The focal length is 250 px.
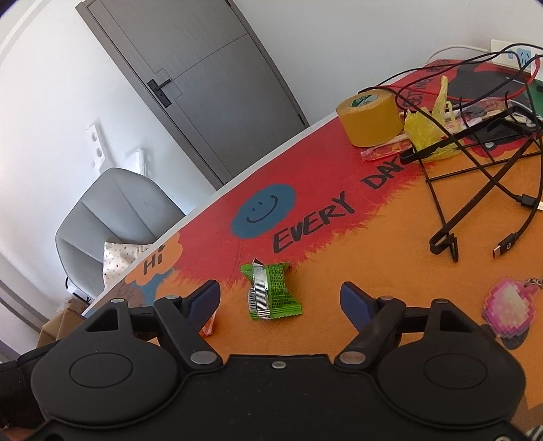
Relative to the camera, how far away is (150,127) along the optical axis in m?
1.509

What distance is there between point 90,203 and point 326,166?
876 mm

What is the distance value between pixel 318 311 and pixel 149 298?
0.264 m

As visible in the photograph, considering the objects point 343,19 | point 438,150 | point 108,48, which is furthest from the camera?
point 108,48

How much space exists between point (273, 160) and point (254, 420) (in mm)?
400

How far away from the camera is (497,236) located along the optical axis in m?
0.142

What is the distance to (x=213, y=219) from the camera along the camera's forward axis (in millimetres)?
378

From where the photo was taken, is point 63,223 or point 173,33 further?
point 173,33

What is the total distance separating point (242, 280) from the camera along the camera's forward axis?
0.848 feet

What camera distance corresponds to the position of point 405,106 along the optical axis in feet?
0.992

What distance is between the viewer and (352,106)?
0.293 metres

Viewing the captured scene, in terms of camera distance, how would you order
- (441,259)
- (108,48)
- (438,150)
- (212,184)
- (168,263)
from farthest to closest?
(212,184) → (108,48) → (168,263) → (438,150) → (441,259)

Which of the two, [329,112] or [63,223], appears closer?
[63,223]

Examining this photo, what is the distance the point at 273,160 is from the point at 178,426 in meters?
0.402

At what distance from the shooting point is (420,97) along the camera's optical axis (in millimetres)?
317

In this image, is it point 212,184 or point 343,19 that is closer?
point 343,19

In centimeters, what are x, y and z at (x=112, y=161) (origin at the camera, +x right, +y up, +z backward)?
(-119.0, 45.0, -148.7)

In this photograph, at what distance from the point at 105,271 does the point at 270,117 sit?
152.0 cm

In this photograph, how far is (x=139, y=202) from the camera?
807mm

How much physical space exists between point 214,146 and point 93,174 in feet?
3.145

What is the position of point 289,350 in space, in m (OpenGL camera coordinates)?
(0.009, -0.098, -0.178)

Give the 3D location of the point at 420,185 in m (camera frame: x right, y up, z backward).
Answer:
(0.138, 0.038, -0.218)

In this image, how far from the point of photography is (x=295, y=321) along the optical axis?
0.195m
